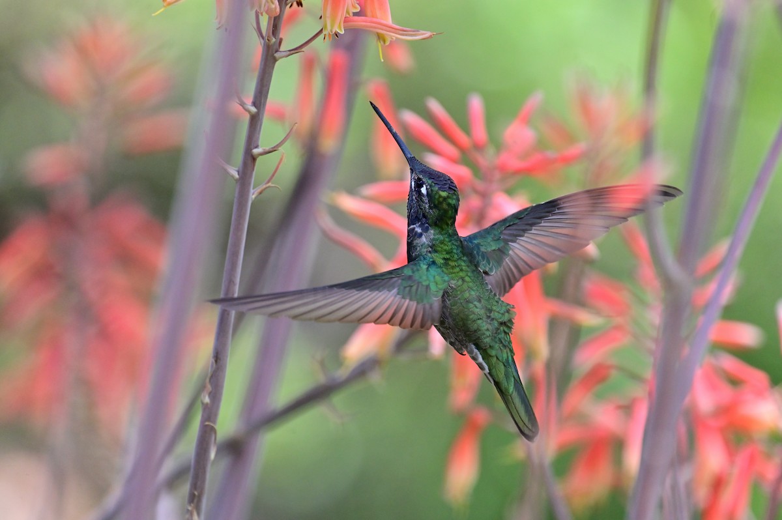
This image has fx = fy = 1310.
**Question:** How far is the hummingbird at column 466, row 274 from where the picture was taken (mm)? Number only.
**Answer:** 418

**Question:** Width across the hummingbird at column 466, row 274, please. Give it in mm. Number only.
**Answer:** 148

